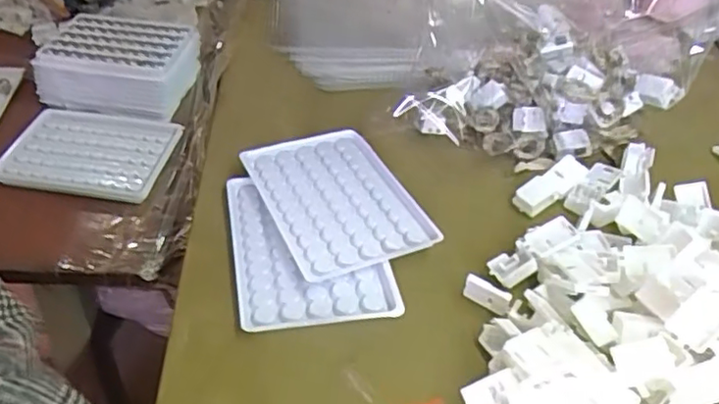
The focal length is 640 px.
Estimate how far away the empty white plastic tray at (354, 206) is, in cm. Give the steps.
Opposite edges: (239, 153), (443, 237)
True span ≈ 15.0 cm
Span in the image = √((443 − 239)² + (237 − 153)²) = 221 px
Distance = focal length × true span ÷ span in the image = 640 × 15.0 ÷ 221 = 43.4 cm
